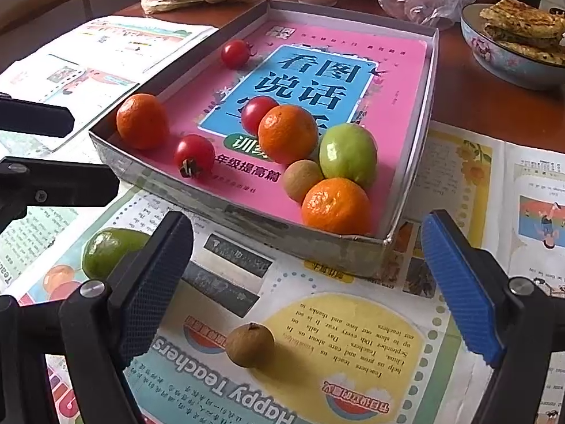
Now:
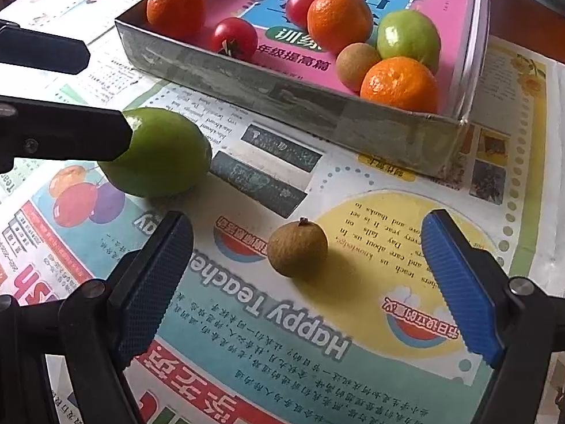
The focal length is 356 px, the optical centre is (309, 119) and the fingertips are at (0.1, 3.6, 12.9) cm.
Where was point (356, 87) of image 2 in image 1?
[298, 205]
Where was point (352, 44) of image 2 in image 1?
[297, 161]
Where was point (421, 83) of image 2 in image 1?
[351, 206]
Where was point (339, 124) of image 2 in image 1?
[284, 239]
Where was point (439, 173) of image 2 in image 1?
[374, 275]
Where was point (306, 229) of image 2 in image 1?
[255, 332]
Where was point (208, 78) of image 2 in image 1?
[172, 193]
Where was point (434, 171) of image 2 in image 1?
[369, 274]
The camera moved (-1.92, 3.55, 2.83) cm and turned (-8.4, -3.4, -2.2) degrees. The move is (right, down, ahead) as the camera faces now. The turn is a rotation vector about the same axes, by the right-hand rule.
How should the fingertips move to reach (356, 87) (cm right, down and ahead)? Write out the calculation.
Match in image 1: (298, 205)
Lens distortion: small
Corrected for the turn = (298, 205) rotated by (8.4, 3.4, 2.2) degrees = (317, 151)
Disparity in y = 151 - 87 = 64 px
Pixels from centre = 151 - 119 = 32 px
Depth = (focal length × move down - pixels from centre × move ahead) / disparity = (356 × 3.55 - 32 × 2.83) / 64 = (1263.8 - 90.56) / 64 = 1173.24 / 64 = 18.3 cm
Right of the camera = (x - centre x) × depth / focal length = (356 - 309) × 18.3 / 356 = 2.4 cm
Down from the camera = (y - centre y) × depth / focal length = (87 - 119) × 18.3 / 356 = -1.6 cm
From the fingertips = (right, down, depth) - fingertips = (2.4, -1.6, 18.3) - (0.1, 3.6, 12.9) = (2.3, -5.2, 5.4) cm
Between the fingers? no
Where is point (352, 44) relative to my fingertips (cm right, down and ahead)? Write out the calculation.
Match in image 1: (297, 161)
Lens distortion: small
Corrected for the turn = (297, 161) rotated by (8.4, 3.4, 2.2) degrees = (318, 109)
Disparity in y = 109 - 44 = 65 px
Pixels from centre = 109 - 119 = -10 px
Depth = (focal length × move down - pixels from centre × move ahead) / disparity = (356 × 3.55 - (-10) × 2.83) / 65 = (1263.8 - (-28.3)) / 65 = 1292.1 / 65 = 19.9 cm
Right of the camera ≈ 2.5 cm
Down from the camera ≈ -4.3 cm
From the fingertips = (right, down, depth) - fingertips = (2.5, -4.3, 19.9) - (0.1, 3.6, 12.9) = (2.4, -7.9, 7.0) cm
Between the fingers? no
